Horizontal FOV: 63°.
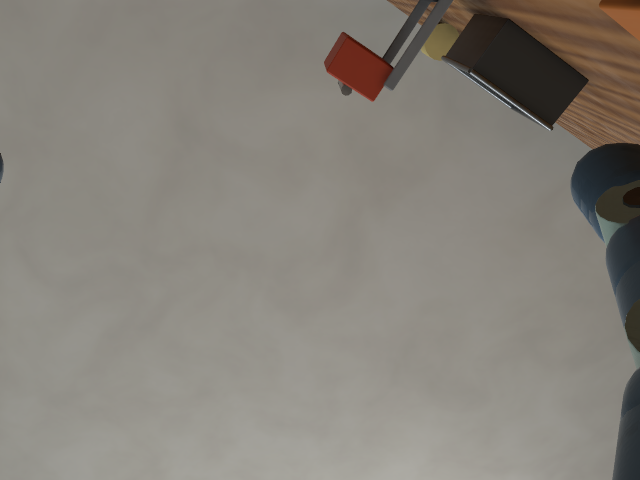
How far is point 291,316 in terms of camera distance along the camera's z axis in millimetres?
1963

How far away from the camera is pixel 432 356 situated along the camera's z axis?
2069 mm

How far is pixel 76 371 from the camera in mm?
2041

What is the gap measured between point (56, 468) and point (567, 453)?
7.437ft

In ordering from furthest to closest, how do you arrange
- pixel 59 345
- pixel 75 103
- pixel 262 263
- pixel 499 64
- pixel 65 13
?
pixel 59 345
pixel 262 263
pixel 75 103
pixel 65 13
pixel 499 64

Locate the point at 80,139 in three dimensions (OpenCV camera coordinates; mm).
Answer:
(-759, -318, 1644)

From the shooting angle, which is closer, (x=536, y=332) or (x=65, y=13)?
(x=65, y=13)

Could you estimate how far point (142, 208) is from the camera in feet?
5.750

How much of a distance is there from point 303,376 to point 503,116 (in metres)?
1.227

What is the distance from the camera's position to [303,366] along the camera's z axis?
2.069 metres

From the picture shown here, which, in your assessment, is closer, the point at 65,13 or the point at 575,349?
the point at 65,13

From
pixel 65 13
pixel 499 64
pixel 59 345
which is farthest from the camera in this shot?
pixel 59 345

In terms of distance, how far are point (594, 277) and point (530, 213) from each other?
1.281 ft

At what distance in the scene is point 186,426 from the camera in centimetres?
218.6

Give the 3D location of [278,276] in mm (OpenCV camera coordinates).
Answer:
(-151, 133, 1886)

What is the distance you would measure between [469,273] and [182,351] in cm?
113.3

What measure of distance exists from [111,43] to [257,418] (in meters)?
1.522

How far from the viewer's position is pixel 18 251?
5.926ft

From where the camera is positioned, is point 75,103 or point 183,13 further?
point 75,103

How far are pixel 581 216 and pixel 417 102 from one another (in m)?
0.731

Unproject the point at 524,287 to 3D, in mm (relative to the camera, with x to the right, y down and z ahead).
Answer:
(766, 178, 1942)

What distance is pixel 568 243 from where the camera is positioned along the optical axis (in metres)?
1.867

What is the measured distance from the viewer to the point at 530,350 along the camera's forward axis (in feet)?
6.801
